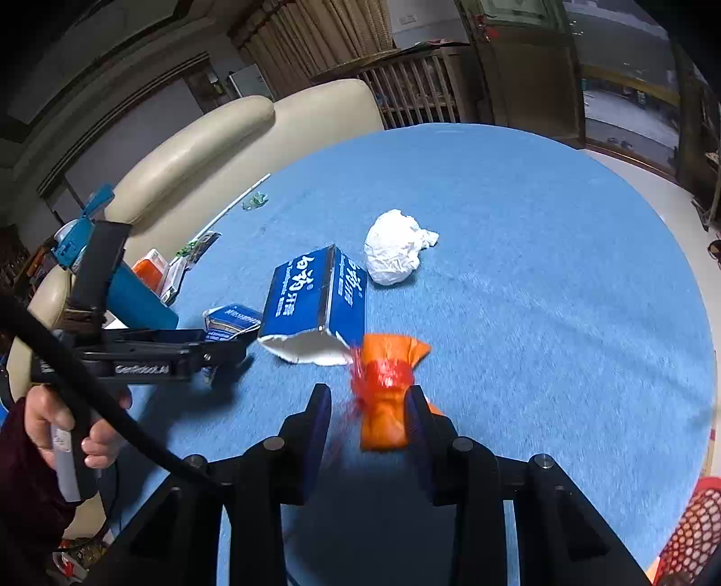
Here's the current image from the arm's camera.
Q1. What's the as-the-crow-flies distance from the crumpled white paper ball at (396, 252) to the cream sofa at (216, 149)?
(A) 65.9 centimetres (B) 141.1 centimetres (C) 96.4 centimetres
A1. A

Q2. What's the as-the-crow-flies distance from point (428, 346) to point (516, 292)?
(A) 29.5 centimetres (B) 19.0 centimetres (C) 7.8 centimetres (D) 12.2 centimetres
A2. C

Q3. What's the as-the-crow-flies distance from point (439, 107) to point (429, 139)?
(A) 81.1 centimetres (B) 757.1 centimetres (C) 170.7 centimetres (D) 359.5 centimetres
A3. C

Q4. What's the as-the-crow-flies distance from point (255, 414) to point (264, 235)?
(A) 27.9 centimetres (B) 18.9 centimetres
A4. A

Q5. Tell me how far into the scene the crumpled white paper ball at (396, 252) sits, measured from the camera.
(A) 20.9 centimetres (B) 12.2 centimetres (C) 35.7 centimetres (D) 61.0 centimetres
A5. A

